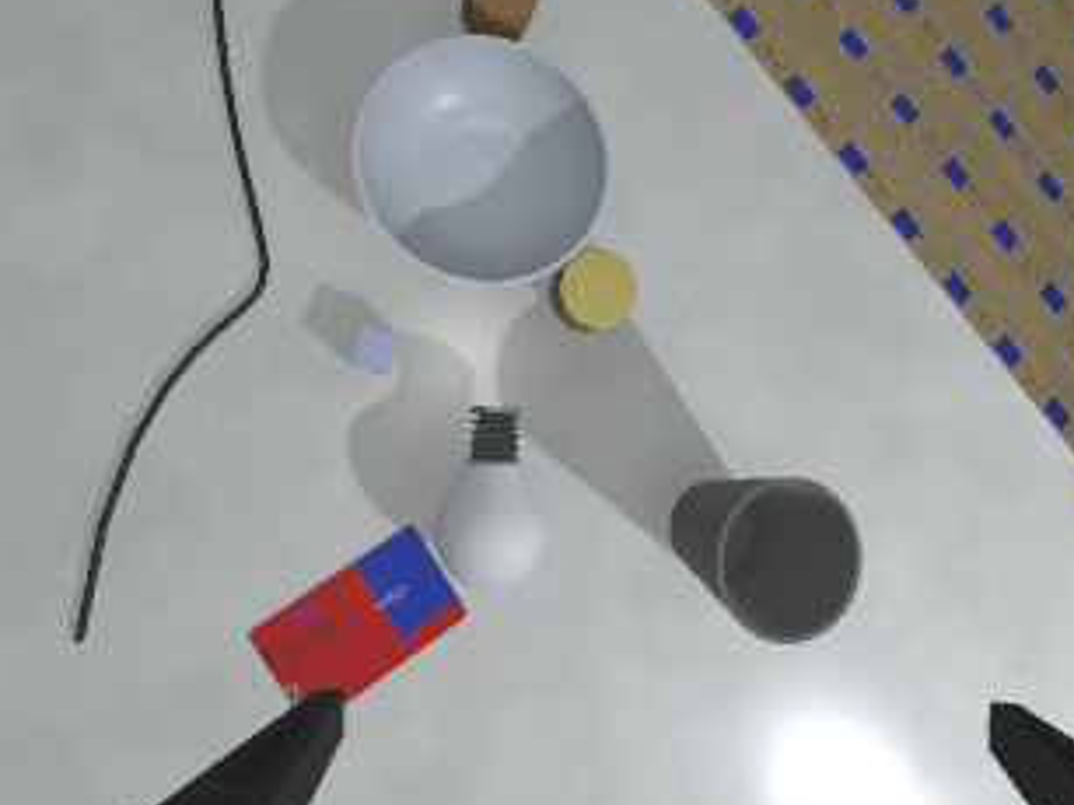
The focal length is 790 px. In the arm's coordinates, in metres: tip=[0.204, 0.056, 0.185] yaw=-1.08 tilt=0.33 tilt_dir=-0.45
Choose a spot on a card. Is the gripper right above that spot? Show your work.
Card: at (362, 621)
Going straight down, the gripper lands at: (470, 488)
Gap right in the image ≈ -0.044 m
Gap up in the image ≈ -0.066 m
Image right, in the arm's axes = (cos(yaw), sin(yaw)) = (cos(-1.08), sin(-1.08)) = (0.471, -0.882)
Image up, in the arm's axes = (-sin(yaw), cos(yaw)) = (0.882, 0.471)
Move = gap right × image right + gap up × image up = -0.044 × (0.471, -0.882) + (-0.066) × (0.882, 0.471) = (-0.079, 0.008) m
New position = tip + move = (0.204, 0.056) + (-0.079, 0.008) = (0.125, 0.064) m
Length of the move = √((-0.079)² + 0.008²) = 0.079 m
Lined up (within 0.02 m)? 0.079 ≥ 0.02, so no
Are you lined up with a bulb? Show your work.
Bulb: at (491, 509)
Going straight down, the gripper lands at: (470, 488)
Gap right in the image ≈ 0.008 m
Gap up in the image ≈ -0.008 m
Image right, in the arm's axes = (cos(yaw), sin(yaw)) = (cos(-1.08), sin(-1.08)) = (0.471, -0.882)
Image up, in the arm's axes = (-sin(yaw), cos(yaw)) = (0.882, 0.471)
Move = gap right × image right + gap up × image up = 0.008 × (0.471, -0.882) + (-0.008) × (0.882, 0.471) = (-0.003, -0.011) m
New position = tip + move = (0.204, 0.056) + (-0.003, -0.011) = (0.201, 0.045) m
Length of the move = √((-0.003)² + (-0.011)²) = 0.011 m
Lined up (within 0.02 m)? 0.011 < 0.02, so yes
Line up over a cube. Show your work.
Cube: at (376, 348)
Going straight down, the gripper lands at: (470, 488)
Gap right in the image ≈ -0.046 m
Gap up in the image ≈ 0.063 m
Image right, in the arm's axes = (cos(yaw), sin(yaw)) = (cos(-1.08), sin(-1.08)) = (0.471, -0.882)
Image up, in the arm's axes = (-sin(yaw), cos(yaw)) = (0.882, 0.471)
Move = gap right × image right + gap up × image up = -0.046 × (0.471, -0.882) + 0.063 × (0.882, 0.471) = (0.034, 0.070) m
New position = tip + move = (0.204, 0.056) + (0.034, 0.070) = (0.238, 0.126) m
Length of the move = √(0.034² + 0.070²) = 0.078 m
Lined up already (within 0.02 m)? 0.078 ≥ 0.02, so no
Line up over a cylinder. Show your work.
Cylinder: at (592, 292)
Going straight down, the gripper lands at: (470, 488)
Gap right in the image ≈ 0.058 m
Gap up in the image ≈ 0.095 m
Image right, in the arm's axes = (cos(yaw), sin(yaw)) = (cos(-1.08), sin(-1.08)) = (0.471, -0.882)
Image up, in the arm's axes = (-sin(yaw), cos(yaw)) = (0.882, 0.471)
Move = gap right × image right + gap up × image up = 0.058 × (0.471, -0.882) + 0.095 × (0.882, 0.471) = (0.111, -0.006) m
New position = tip + move = (0.204, 0.056) + (0.111, -0.006) = (0.315, 0.050) m
Length of the move = √(0.111² + (-0.006)²) = 0.111 m
Lined up already (within 0.02 m)? 0.111 ≥ 0.02, so no
